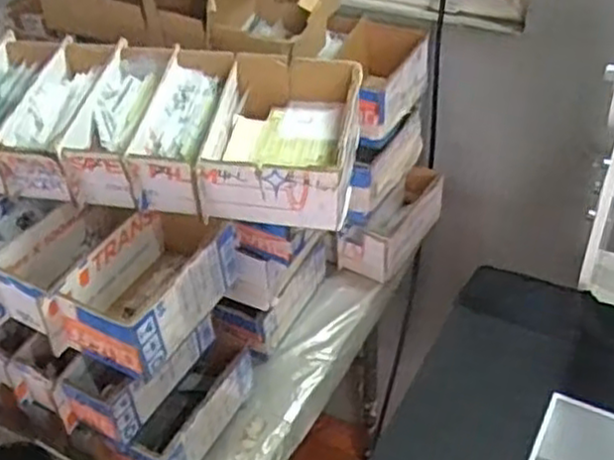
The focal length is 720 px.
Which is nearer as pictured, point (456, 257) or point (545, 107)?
point (545, 107)

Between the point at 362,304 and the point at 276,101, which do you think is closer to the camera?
the point at 276,101

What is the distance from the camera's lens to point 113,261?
0.686m

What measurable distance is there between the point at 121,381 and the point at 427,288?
58.4 cm

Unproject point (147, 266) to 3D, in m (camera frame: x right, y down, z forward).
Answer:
(-0.163, 0.037, 0.734)

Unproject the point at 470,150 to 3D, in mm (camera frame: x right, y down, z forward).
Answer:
(232, -113, 1022)

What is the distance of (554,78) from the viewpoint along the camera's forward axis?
2.954 ft

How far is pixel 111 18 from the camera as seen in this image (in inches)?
36.32

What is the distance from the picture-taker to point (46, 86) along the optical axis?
731 millimetres

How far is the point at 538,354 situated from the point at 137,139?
421mm

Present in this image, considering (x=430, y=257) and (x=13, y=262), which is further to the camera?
(x=430, y=257)

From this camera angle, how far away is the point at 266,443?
763 mm

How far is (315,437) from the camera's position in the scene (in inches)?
58.89

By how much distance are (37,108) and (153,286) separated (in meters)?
0.210

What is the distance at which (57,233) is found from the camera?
719 millimetres

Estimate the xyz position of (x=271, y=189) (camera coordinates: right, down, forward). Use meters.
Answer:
(-0.032, -0.036, 0.643)

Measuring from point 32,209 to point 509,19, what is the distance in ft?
1.983

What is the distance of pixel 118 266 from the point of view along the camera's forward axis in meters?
0.694

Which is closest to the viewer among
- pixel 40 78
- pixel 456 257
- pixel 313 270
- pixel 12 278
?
pixel 12 278

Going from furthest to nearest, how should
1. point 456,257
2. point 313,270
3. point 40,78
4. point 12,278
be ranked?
point 456,257 > point 313,270 > point 40,78 > point 12,278

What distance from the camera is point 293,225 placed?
671 millimetres

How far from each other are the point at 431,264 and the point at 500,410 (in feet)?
1.644

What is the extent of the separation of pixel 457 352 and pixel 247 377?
0.801ft
